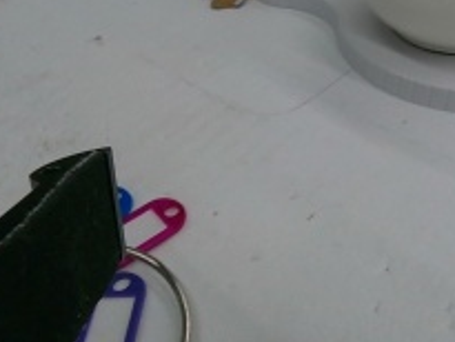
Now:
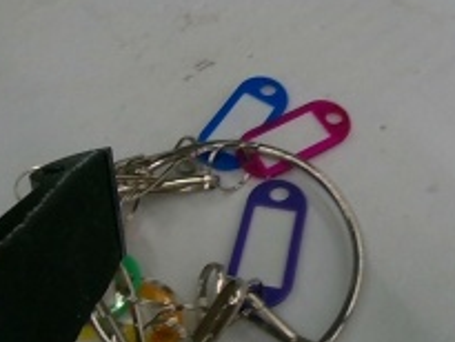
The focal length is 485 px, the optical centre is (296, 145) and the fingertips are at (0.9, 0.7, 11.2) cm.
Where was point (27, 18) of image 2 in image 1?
out of view
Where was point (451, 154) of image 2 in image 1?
[272, 226]
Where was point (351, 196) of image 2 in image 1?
[184, 275]
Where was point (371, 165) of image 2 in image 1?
[203, 246]
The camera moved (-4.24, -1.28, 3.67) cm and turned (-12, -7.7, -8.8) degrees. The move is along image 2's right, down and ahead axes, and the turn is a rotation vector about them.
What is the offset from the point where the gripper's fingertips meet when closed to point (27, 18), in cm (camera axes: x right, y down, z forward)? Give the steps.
Match in image 1: out of view, so can't triangulate
Depth ≈ 23.2 cm
Right of the camera = (x − centre x) × depth ÷ focal length = (27 − 296) × 23.2 ÷ 485 = -12.9 cm
Down from the camera = (y − centre y) × depth ÷ focal length = (18 − 145) × 23.2 ÷ 485 = -6.1 cm
Offset = (right, down, depth) − fingertips = (-12.9, -6.1, 23.2) − (0.9, 0.7, 11.2) = (-13.8, -6.8, 12.0) cm
Between the fingers? no
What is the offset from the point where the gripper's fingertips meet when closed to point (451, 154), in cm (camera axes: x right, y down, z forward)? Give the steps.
Match in image 1: (272, 226)
Lens distortion: small
Without the rotation = (272, 226) rotated by (12, 7.7, 8.8) degrees = (333, 124)
Shift in x = 333 − 451 = -118 px
Pixels from centre = 333 − 296 = 37 px
Depth = (focal length × move right − pixels from centre × move ahead) ÷ shift = (485 × (-4.24) − 37 × 3.67) ÷ (-118) = (-2056.4 − 135.79) ÷ (-118) = -2192.19 ÷ (-118) = 18.6 cm
Right of the camera = (x − centre x) × depth ÷ focal length = (451 − 296) × 18.6 ÷ 485 = 5.9 cm
Down from the camera = (y − centre y) × depth ÷ focal length = (154 − 145) × 18.6 ÷ 485 = 0.3 cm
Offset = (right, down, depth) − fingertips = (5.9, 0.3, 18.6) − (0.9, 0.7, 11.2) = (5.0, -0.4, 7.4) cm
Between the fingers? no
